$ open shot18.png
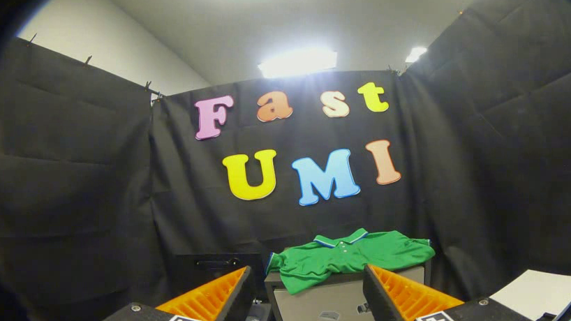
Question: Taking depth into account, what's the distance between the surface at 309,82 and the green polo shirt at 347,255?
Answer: Around 4.5 feet

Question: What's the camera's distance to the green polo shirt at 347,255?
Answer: Around 1.6 feet

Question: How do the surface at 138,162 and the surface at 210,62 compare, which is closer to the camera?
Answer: The surface at 138,162

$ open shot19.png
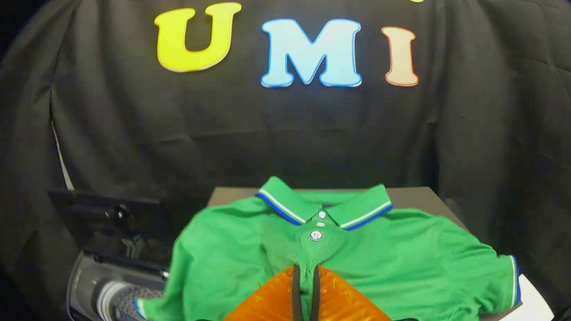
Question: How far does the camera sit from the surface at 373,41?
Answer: Around 2.3 feet

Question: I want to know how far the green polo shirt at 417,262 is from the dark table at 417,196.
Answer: Around 0.7 feet

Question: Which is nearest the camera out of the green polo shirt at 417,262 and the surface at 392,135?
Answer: The green polo shirt at 417,262

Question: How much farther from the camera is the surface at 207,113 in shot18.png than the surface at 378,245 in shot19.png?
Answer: 4.0 feet

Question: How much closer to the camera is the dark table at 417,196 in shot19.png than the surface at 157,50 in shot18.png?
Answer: 5.7 feet

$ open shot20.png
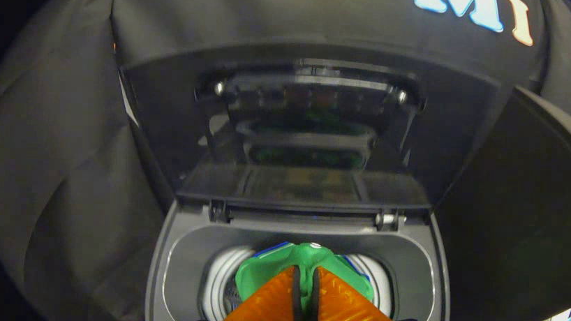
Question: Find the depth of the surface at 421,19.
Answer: Around 1.6 feet

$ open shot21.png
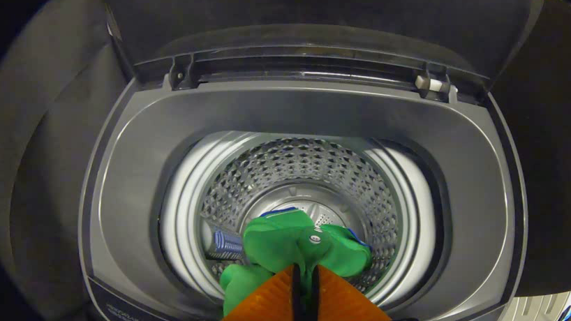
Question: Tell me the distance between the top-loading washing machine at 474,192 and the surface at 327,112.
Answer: Around 0.5 feet

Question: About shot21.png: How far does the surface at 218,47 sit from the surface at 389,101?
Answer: Around 0.5 feet

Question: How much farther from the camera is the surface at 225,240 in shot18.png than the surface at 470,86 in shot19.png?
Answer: 1.8 feet

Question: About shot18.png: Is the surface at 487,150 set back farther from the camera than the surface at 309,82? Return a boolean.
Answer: False

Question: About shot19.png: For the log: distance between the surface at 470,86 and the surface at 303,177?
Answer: Around 2.8 feet

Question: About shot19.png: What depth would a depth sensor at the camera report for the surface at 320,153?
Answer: Around 2.9 feet

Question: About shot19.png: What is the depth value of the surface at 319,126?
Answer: Around 2.7 feet

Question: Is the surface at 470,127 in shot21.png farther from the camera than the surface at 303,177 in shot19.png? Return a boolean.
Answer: False

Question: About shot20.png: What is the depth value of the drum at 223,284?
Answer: Around 0.9 feet

